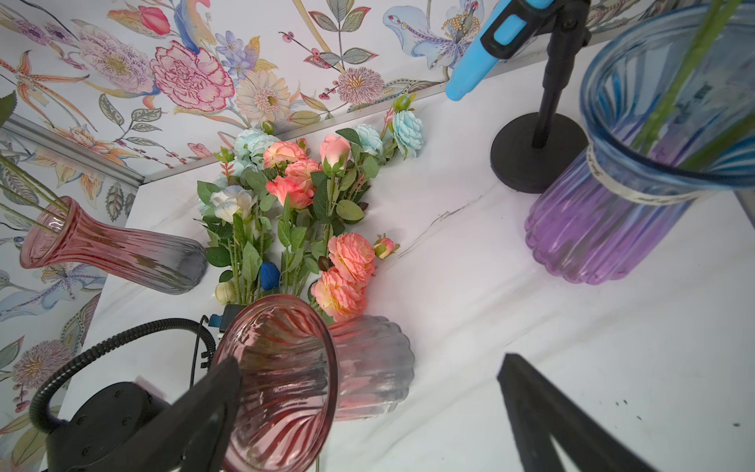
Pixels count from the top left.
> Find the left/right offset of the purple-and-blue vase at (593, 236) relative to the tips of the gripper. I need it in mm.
Right 198 mm
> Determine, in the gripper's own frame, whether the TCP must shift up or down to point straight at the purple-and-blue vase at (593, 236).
Down
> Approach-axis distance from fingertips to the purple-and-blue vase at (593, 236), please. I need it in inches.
5.7 in
